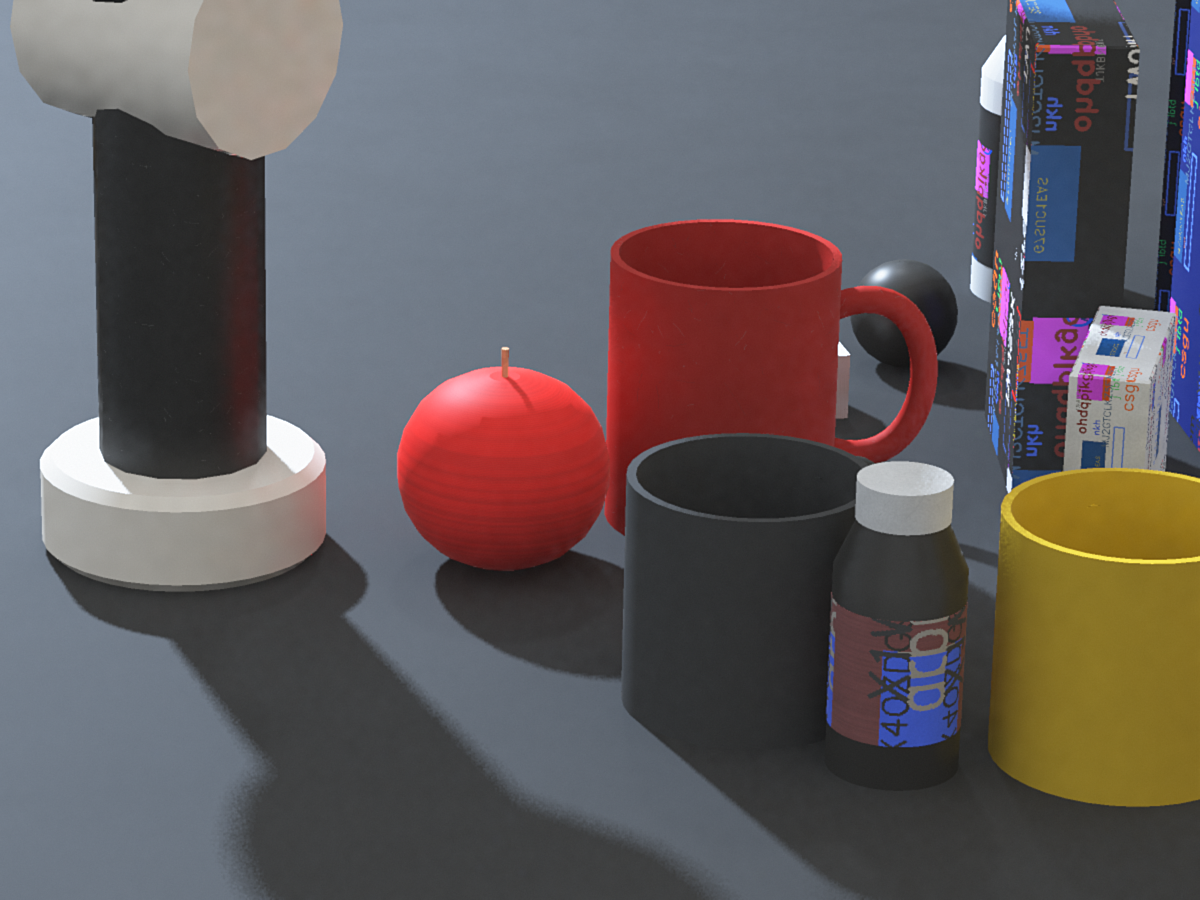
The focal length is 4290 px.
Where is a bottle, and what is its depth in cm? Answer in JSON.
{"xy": [897, 633], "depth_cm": 132.5}
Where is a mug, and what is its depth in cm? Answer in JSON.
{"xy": [740, 341], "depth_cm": 149.7}
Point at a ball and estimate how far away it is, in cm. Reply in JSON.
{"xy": [920, 292], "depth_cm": 169.6}
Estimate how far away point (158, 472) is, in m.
1.487
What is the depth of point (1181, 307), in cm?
165.4
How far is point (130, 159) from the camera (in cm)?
145.1
